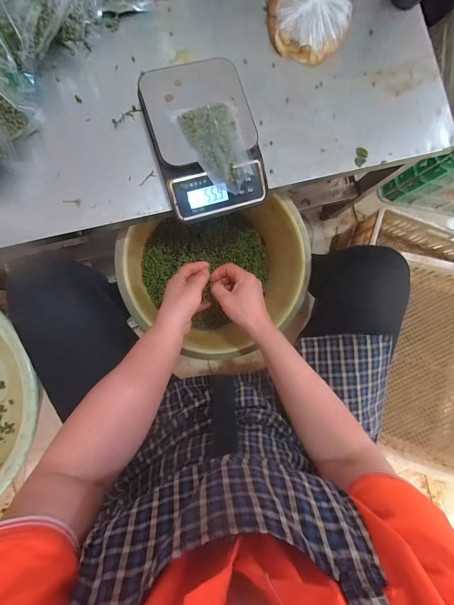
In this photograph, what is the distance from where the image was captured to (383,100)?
520 mm

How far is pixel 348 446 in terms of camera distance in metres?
0.354

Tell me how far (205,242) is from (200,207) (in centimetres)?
21.9

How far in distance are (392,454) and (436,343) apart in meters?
0.338

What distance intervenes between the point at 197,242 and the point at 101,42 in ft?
1.212

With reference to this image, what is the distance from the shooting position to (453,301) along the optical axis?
78.4 cm

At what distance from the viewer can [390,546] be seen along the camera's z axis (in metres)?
0.208

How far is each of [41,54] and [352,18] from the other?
0.530m

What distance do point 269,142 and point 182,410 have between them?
452 millimetres

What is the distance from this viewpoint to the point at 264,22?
0.495m

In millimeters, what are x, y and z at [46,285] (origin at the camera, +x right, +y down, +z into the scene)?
(-227, -22, 365)

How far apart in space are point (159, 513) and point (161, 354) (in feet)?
0.582

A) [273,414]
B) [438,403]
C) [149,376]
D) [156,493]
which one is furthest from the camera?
[438,403]

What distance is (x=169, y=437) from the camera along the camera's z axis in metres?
0.405

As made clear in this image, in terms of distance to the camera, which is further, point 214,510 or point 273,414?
point 273,414

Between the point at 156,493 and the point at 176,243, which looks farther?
the point at 176,243

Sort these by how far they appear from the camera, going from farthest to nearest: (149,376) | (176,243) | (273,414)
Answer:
(176,243) > (273,414) > (149,376)

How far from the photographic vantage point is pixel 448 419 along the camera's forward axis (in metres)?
0.758

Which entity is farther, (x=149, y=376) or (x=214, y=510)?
(x=149, y=376)

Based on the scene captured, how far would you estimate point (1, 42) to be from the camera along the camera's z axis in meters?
0.391

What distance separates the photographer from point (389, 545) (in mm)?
209

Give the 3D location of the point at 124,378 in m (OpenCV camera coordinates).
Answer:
(-0.129, 0.096, 0.364)

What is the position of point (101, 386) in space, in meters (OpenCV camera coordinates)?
(-0.158, 0.106, 0.365)
